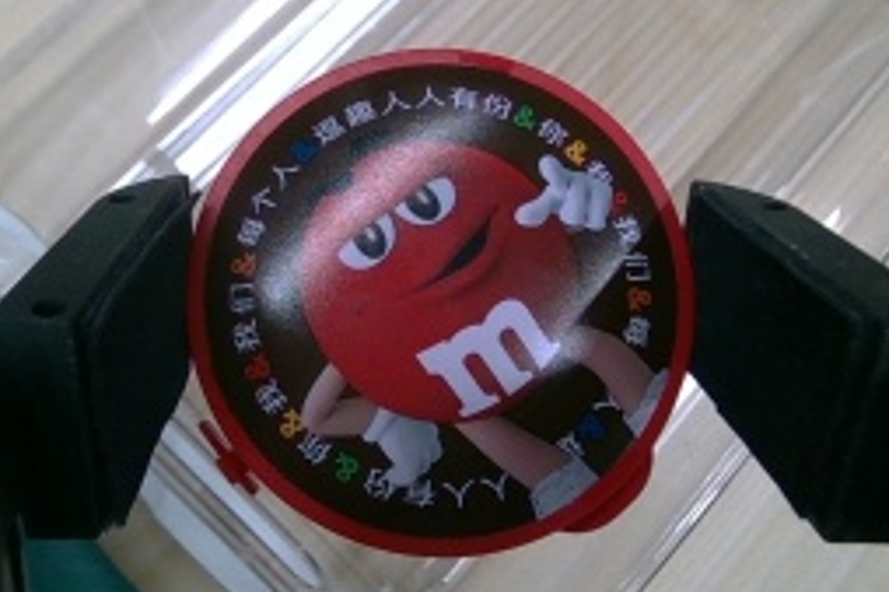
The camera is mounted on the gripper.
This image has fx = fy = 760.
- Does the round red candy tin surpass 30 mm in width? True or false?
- true
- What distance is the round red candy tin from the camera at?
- 89 mm
